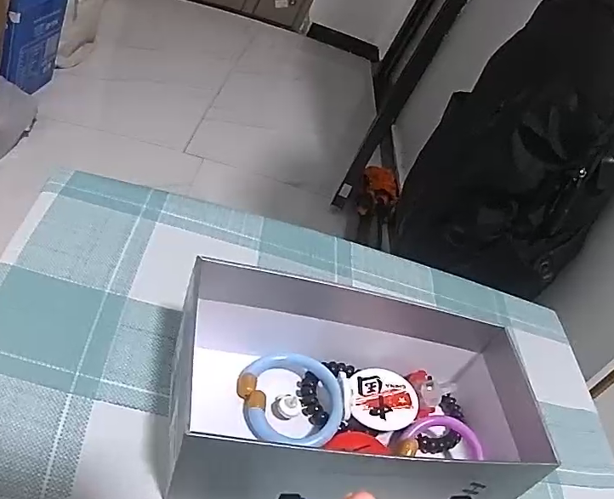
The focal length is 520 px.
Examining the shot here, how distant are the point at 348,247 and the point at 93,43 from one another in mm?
1517

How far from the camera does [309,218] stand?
1.206 metres

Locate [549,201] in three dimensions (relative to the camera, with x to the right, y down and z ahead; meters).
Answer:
(0.252, -0.062, 0.515)

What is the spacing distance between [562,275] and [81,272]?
0.539 metres

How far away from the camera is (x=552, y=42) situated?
0.509 m

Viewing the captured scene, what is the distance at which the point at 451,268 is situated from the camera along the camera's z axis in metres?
0.604

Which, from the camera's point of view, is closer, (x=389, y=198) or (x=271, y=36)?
(x=389, y=198)

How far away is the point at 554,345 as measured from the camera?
41.0 centimetres

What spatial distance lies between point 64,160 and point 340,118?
952 mm

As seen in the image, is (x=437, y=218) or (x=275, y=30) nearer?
(x=437, y=218)

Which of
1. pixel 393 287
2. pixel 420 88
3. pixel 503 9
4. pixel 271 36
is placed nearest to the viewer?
pixel 393 287

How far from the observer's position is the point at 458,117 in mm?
658

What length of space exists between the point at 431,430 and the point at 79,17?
1.495 meters

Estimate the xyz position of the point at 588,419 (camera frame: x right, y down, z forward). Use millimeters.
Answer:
(219, 124, 350)

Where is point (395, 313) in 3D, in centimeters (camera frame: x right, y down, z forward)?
(4.7, 3.4, 27.6)

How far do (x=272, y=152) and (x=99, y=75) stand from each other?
58.8 centimetres

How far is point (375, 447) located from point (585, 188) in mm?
396

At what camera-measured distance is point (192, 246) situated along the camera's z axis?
34.3 centimetres

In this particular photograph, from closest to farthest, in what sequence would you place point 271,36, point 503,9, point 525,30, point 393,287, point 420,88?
point 393,287
point 525,30
point 503,9
point 420,88
point 271,36

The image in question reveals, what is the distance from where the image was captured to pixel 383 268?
0.405 meters

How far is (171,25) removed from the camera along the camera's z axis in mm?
1914

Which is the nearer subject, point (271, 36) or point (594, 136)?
point (594, 136)

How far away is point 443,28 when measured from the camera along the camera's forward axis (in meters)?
1.038
